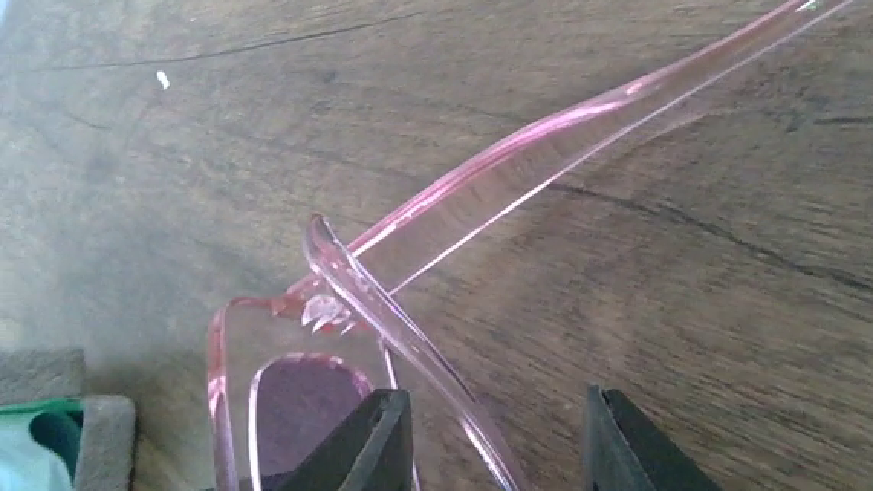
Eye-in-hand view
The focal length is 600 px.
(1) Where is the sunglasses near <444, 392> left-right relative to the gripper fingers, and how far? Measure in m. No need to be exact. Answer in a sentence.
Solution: The horizontal offset in the image from the tool tip to the sunglasses near <444, 392> is 0.01 metres left.
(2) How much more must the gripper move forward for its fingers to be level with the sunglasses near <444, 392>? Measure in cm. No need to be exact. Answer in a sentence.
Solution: In the pointing direction, the distance still to close between the jaws and the sunglasses near <444, 392> is 2 centimetres.
